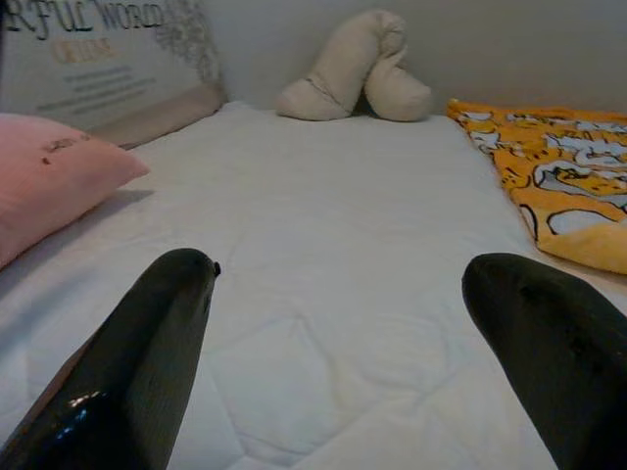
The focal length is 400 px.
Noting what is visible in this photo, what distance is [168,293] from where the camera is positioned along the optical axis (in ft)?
0.253

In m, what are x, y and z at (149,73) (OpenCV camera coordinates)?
(-0.415, -0.408, 1.020)

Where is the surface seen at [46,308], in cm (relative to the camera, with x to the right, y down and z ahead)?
(-26.9, 7.7, 40.7)

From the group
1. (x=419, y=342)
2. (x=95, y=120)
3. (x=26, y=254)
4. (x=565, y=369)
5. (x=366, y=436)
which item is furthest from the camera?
(x=95, y=120)

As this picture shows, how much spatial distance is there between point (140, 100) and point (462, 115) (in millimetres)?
884

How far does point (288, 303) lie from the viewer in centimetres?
41.2

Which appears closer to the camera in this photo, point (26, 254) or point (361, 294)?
point (361, 294)

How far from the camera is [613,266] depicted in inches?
17.52

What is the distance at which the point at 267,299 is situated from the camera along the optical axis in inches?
16.50

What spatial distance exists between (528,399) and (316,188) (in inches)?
24.77

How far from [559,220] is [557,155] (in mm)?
361

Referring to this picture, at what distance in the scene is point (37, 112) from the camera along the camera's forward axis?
72.5 centimetres

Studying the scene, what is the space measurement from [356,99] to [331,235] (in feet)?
2.566

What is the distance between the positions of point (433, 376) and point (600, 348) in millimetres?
293

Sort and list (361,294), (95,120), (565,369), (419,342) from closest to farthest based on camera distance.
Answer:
(565,369)
(419,342)
(361,294)
(95,120)

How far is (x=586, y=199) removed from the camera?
24.77 inches

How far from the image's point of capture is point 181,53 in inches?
45.64

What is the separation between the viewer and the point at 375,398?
316 mm

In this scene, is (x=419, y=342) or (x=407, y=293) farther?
(x=407, y=293)

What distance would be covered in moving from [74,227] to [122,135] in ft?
1.354

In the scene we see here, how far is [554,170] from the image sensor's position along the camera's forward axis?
0.745 meters

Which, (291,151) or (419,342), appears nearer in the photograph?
(419,342)

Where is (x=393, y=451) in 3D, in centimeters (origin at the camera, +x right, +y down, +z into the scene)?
(5.9, 15.7, 28.5)
